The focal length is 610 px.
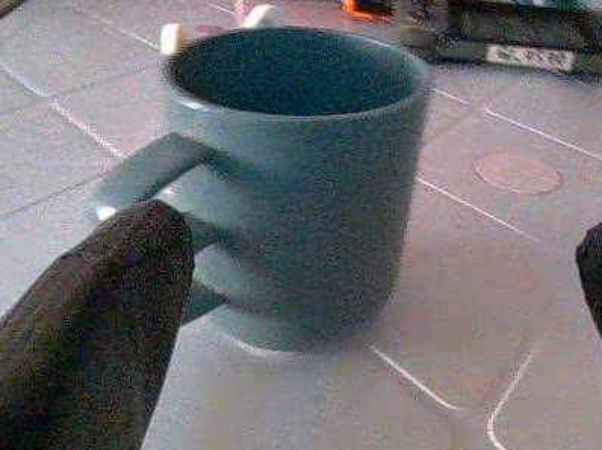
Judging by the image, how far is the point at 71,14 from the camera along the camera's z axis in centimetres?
52.0

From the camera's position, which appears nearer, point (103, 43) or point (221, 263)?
point (221, 263)

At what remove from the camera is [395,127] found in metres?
0.155

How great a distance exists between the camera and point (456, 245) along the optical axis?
9.82 inches

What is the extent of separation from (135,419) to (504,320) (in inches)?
6.40

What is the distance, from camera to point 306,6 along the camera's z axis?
0.557 metres

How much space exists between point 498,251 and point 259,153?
0.140 meters

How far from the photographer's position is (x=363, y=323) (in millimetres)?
208

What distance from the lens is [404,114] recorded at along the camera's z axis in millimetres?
155

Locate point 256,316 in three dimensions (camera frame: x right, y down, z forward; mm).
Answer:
(-13, 27, 182)

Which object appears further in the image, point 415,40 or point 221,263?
point 415,40

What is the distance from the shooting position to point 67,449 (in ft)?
0.210

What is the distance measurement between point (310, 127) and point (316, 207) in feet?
0.080

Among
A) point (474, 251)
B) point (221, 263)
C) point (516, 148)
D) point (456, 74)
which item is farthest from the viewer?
point (456, 74)

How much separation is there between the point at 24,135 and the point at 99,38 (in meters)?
0.169

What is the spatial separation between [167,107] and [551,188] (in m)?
0.211

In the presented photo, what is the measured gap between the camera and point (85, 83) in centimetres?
38.6

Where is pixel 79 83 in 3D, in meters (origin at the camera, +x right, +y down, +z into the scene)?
(-0.139, -0.089, 0.386)

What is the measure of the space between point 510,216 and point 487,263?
0.040 meters

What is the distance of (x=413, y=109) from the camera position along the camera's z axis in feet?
0.521

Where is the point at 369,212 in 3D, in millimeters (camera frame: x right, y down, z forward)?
(19, -4, 166)

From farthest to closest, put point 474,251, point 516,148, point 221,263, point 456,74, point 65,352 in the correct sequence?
point 456,74 → point 516,148 → point 474,251 → point 221,263 → point 65,352

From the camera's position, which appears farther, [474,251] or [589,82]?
[589,82]
